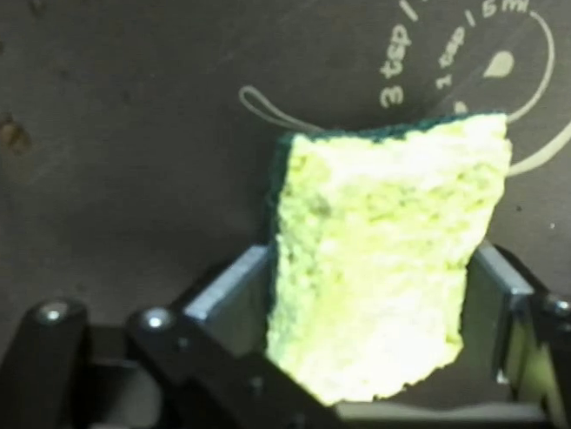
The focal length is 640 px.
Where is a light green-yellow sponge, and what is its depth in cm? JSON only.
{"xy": [386, 199], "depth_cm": 13.4}
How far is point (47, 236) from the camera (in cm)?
14.5
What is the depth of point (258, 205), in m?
0.154
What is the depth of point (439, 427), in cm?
9.5
